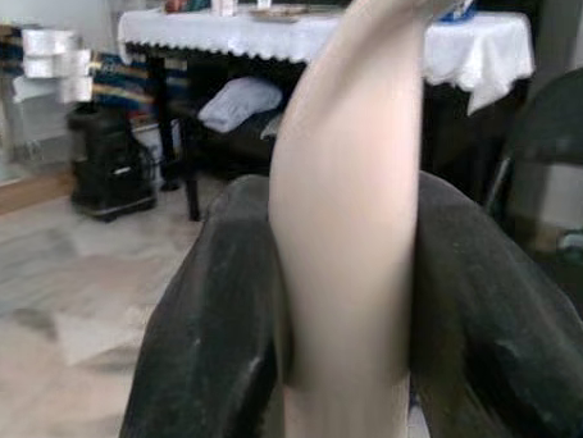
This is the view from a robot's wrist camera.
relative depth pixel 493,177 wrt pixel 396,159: 819 millimetres
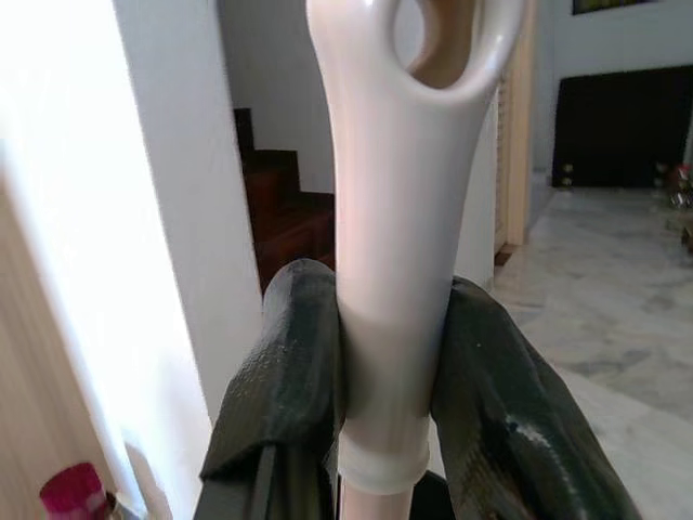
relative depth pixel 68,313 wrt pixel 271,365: 763 millimetres
